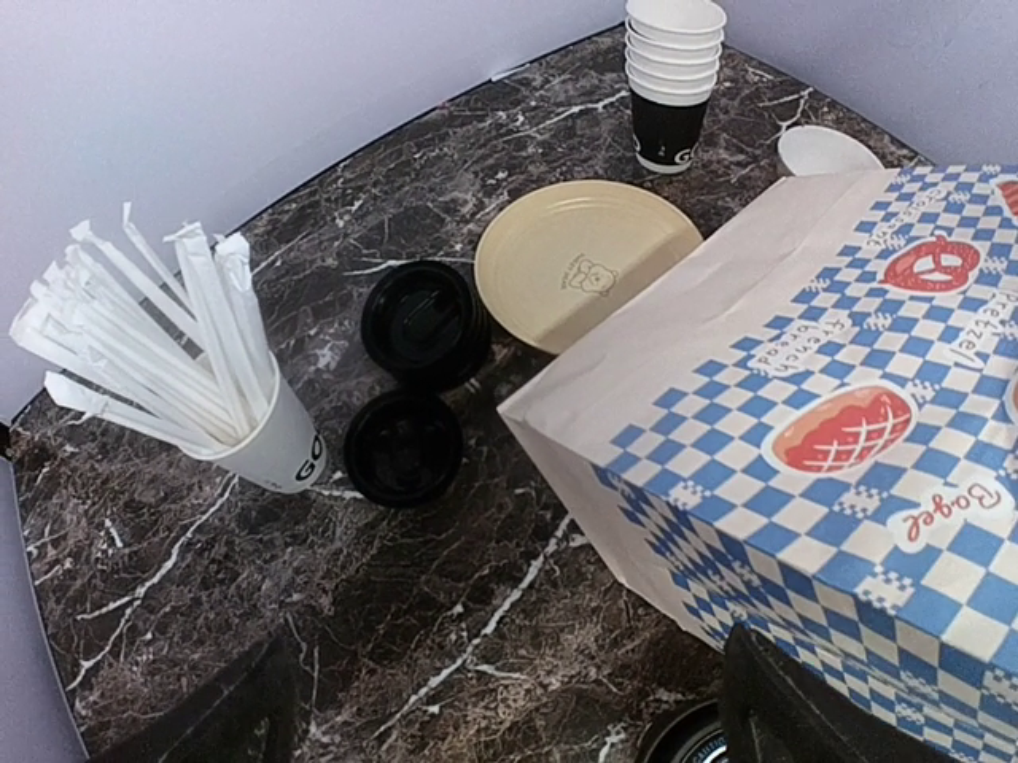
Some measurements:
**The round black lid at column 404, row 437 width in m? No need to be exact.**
0.09 metres

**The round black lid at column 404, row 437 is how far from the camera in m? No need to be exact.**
0.40 metres

